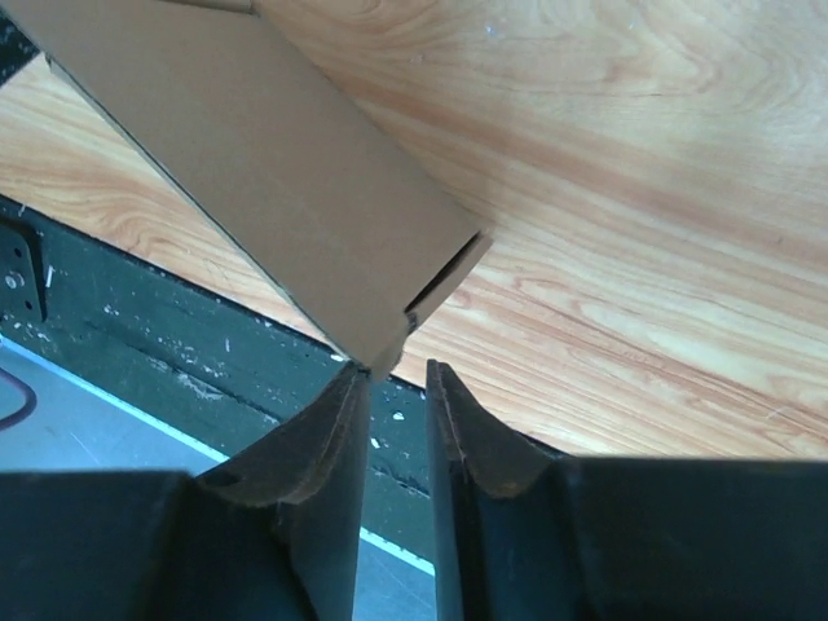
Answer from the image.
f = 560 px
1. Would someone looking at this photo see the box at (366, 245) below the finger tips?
no
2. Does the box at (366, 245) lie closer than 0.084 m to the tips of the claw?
yes
